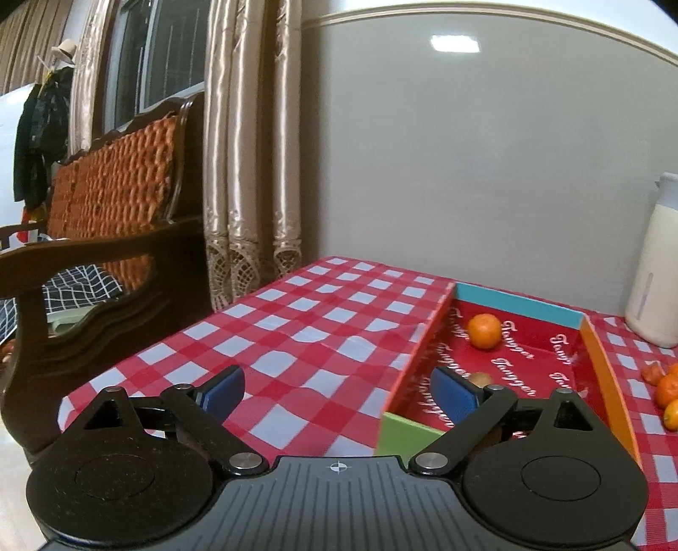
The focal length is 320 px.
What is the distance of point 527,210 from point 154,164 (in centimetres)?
83.3

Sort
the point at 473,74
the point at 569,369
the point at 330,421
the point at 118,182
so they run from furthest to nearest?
the point at 118,182, the point at 473,74, the point at 569,369, the point at 330,421

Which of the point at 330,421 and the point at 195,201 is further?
the point at 195,201

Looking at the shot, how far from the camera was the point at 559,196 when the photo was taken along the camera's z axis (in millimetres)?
428

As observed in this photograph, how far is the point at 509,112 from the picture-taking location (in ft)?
1.387

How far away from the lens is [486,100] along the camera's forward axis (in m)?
0.434

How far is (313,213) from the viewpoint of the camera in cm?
67.7

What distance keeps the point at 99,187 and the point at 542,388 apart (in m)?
1.311

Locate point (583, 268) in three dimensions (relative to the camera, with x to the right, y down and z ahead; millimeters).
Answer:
(433, -44, 440)

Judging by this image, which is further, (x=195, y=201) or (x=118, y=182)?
(x=118, y=182)

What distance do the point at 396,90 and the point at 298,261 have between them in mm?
405

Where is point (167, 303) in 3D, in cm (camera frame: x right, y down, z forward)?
(-40.1, 2.5, 66.7)

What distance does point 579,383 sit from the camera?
0.238 meters

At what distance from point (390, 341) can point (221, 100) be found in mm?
546

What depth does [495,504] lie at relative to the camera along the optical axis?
44 mm

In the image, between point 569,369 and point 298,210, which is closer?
point 569,369

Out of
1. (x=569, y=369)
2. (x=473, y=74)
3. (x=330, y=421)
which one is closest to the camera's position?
(x=330, y=421)

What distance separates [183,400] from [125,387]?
0.209m

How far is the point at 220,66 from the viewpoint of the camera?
0.489m

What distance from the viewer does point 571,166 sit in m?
0.399

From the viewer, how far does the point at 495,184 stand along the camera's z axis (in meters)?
0.481

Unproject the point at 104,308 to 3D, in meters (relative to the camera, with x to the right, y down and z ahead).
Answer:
(-0.514, 0.035, 0.558)

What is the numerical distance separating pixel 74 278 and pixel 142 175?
0.403m
